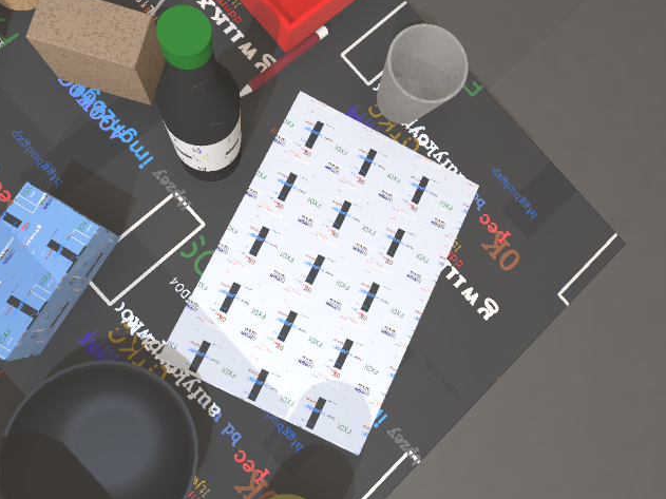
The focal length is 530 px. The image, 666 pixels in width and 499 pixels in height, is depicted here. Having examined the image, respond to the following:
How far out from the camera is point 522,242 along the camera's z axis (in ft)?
1.845

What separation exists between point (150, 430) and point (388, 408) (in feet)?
0.731

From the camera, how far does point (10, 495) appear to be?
0.424 m

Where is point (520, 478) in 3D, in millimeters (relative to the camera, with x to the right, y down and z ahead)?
(462, 564, 1334)

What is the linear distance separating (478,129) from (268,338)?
1.012 ft

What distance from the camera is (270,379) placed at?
0.504m

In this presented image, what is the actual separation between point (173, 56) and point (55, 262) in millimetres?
214

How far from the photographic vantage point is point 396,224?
21.33 inches

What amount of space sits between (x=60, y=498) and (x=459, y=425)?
3.443 feet

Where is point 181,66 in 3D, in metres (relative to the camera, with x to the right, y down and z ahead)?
(-0.088, -0.106, 0.305)

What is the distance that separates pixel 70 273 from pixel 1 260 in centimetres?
5.1

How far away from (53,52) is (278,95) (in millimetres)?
204

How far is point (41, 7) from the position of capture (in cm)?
42.8

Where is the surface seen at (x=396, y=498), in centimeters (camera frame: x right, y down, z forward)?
(15.0, 59.2, 127.9)

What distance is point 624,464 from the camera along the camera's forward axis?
1.381 metres

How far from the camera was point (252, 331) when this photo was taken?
1.662 feet

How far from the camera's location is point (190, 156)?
0.438 metres

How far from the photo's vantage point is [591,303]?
55.82 inches
